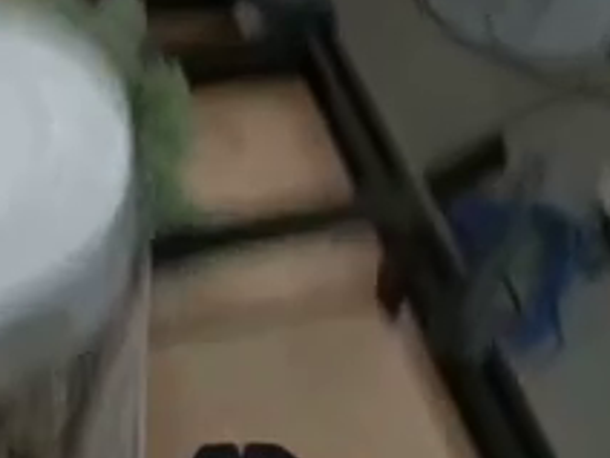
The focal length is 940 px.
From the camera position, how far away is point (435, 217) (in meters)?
0.404

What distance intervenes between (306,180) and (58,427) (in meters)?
0.327

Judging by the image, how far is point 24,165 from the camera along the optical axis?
91 millimetres

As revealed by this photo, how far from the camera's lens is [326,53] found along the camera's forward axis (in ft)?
1.506

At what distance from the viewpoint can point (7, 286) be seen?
83 millimetres

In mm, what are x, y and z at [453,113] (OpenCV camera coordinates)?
(234, -185, 1633)

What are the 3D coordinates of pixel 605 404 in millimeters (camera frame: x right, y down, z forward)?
(394, 238, 1310)

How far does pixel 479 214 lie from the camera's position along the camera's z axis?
149.5 centimetres

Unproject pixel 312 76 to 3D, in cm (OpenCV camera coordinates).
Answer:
(0.1, -7.1, 45.8)

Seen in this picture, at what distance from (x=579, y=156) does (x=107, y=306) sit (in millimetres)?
1578

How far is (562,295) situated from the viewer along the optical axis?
1416 mm

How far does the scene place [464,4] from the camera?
1798 millimetres

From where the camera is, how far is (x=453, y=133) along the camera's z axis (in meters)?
1.602

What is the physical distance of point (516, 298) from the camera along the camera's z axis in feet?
4.592
